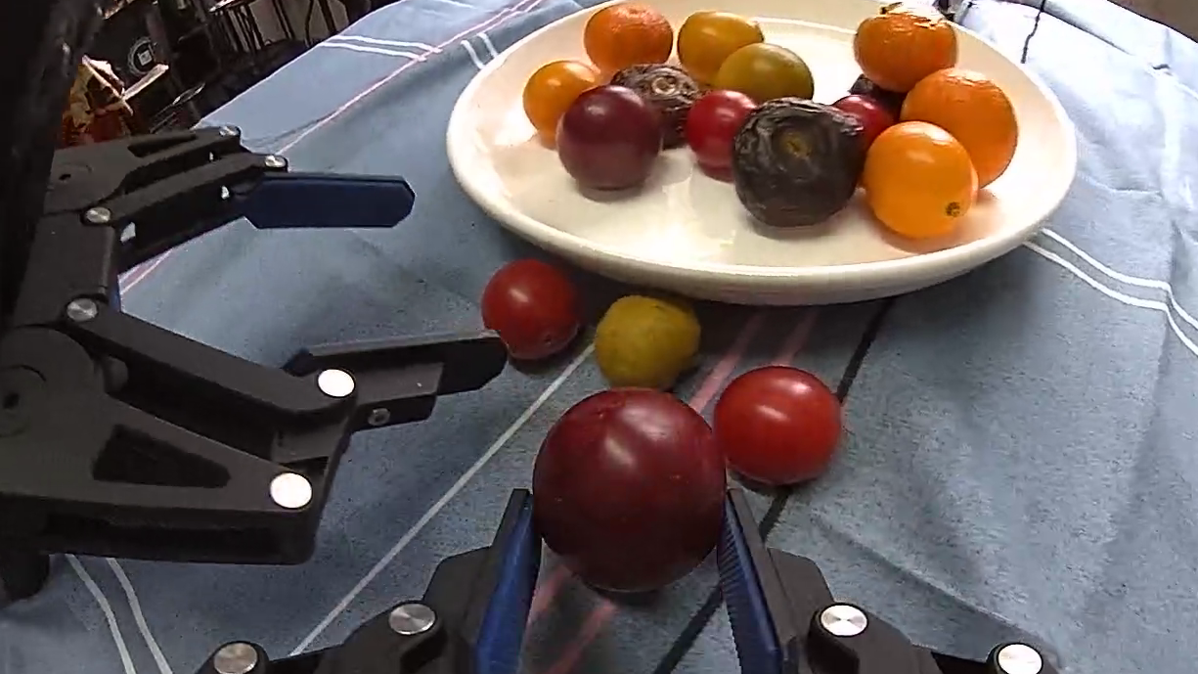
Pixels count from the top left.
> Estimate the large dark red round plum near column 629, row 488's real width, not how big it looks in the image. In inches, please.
1.4 in
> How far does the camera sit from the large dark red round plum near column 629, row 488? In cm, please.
10.4 cm
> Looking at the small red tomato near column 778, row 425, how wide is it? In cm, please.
3.0 cm
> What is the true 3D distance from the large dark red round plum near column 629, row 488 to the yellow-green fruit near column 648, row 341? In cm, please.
5.7 cm
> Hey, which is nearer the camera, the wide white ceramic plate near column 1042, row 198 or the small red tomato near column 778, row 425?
the small red tomato
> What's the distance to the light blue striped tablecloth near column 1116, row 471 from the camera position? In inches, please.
4.9 in
